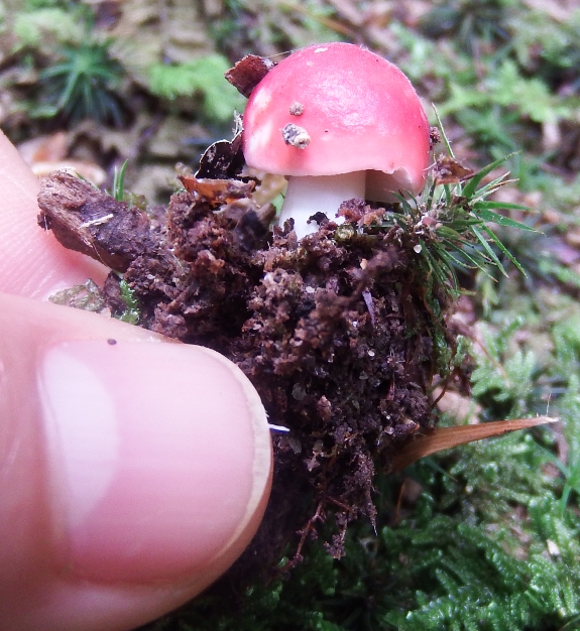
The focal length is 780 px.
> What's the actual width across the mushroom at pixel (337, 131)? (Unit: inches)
about 0.5 inches
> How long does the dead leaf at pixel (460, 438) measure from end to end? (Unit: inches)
about 0.5 inches
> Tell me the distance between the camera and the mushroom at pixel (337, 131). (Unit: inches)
about 2.1 inches
